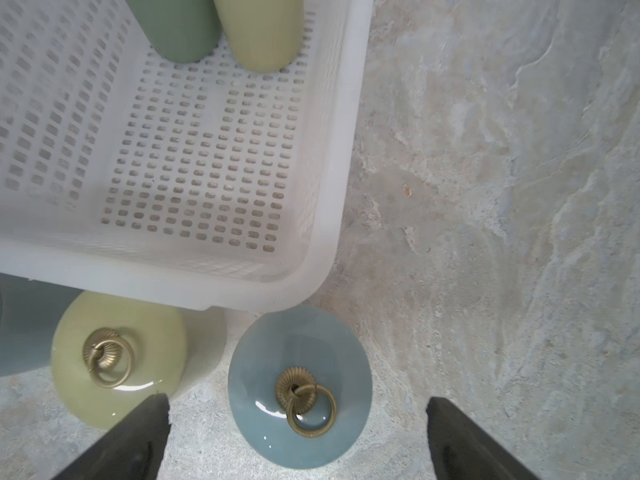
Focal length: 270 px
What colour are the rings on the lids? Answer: Gold or brass
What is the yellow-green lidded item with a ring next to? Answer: It is next to the white plastic basket.
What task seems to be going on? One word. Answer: Sorting
What distance is the blue canister at column 300, row 387 from the camera at? Answer: 5.2 inches.
In this image, which is closer: the spot at column 81, row 217 or the white basket at column 155, row 286? Answer: The white basket at column 155, row 286.
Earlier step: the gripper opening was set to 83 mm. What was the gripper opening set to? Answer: 83 mm
